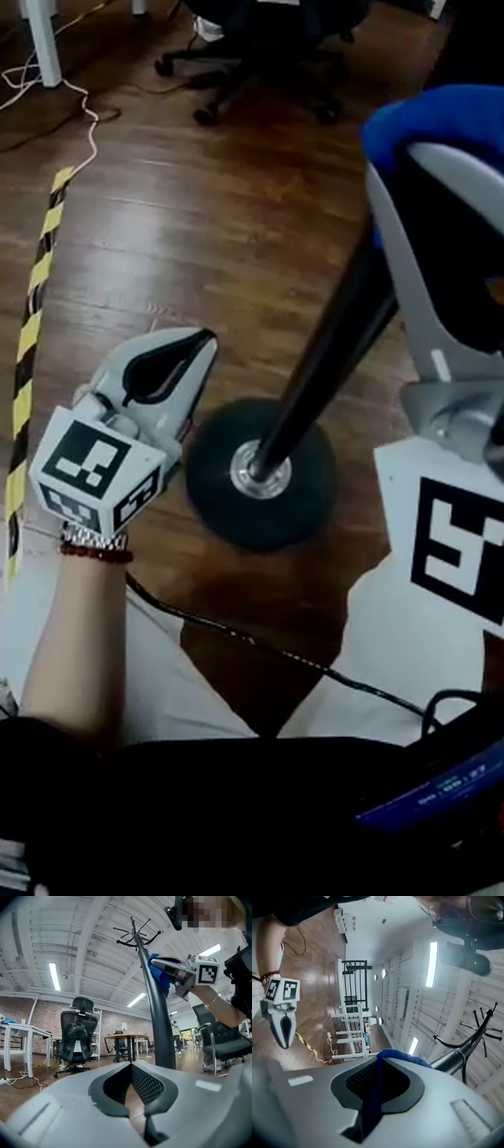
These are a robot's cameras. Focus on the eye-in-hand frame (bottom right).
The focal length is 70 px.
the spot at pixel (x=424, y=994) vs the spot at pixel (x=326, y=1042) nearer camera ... The spot at pixel (x=326, y=1042).
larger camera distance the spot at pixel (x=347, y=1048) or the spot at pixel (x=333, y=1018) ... The spot at pixel (x=347, y=1048).
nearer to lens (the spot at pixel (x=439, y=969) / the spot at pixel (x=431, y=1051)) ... The spot at pixel (x=439, y=969).
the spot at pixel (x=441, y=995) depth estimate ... 1.71 metres.
